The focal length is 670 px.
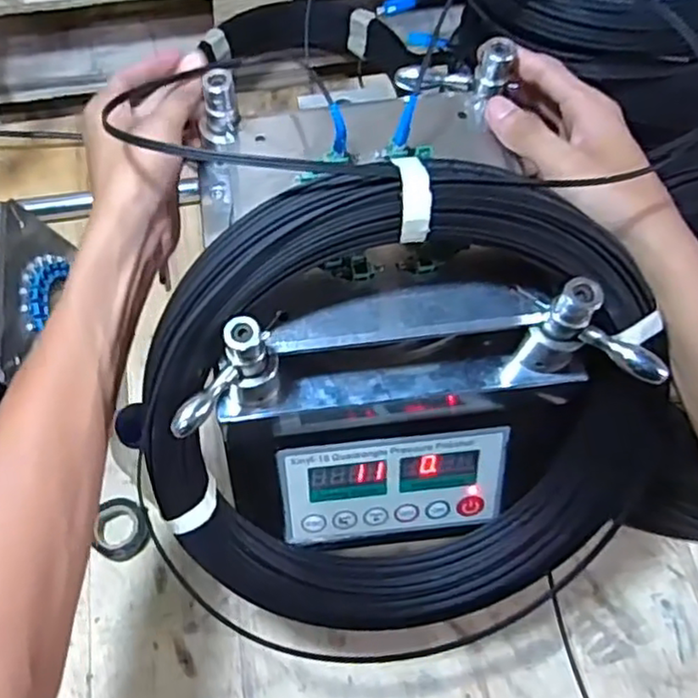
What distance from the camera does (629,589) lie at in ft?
1.94

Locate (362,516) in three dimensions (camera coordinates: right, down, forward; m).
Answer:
(0.008, 0.119, 0.470)

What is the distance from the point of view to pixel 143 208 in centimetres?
38.6

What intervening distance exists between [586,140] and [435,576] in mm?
293

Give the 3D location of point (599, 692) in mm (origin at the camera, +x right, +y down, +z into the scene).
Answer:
(199, 278, 552)

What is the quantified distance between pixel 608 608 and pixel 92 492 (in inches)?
17.79

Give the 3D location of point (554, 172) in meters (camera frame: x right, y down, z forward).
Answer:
(0.115, -0.100, 0.408)

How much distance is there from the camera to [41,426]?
317 millimetres

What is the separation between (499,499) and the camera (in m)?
0.48

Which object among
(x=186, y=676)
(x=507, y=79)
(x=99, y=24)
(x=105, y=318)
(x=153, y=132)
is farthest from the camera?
(x=99, y=24)

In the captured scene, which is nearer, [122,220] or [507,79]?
[122,220]

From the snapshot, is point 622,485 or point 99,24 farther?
point 99,24

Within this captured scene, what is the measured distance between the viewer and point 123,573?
0.56 m

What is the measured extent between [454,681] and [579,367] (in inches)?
11.76

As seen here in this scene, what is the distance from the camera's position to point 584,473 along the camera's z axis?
459 millimetres

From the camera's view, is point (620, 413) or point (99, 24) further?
point (99, 24)

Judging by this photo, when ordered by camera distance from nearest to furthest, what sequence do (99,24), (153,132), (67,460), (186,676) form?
(67,460), (153,132), (186,676), (99,24)

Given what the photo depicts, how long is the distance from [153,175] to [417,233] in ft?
0.54

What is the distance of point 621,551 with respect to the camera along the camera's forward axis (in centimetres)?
60.1

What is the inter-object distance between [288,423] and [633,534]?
34.4 cm

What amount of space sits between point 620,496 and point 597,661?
19.4 cm

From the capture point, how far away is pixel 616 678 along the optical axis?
0.56 metres

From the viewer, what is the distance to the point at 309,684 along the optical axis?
21.14 inches
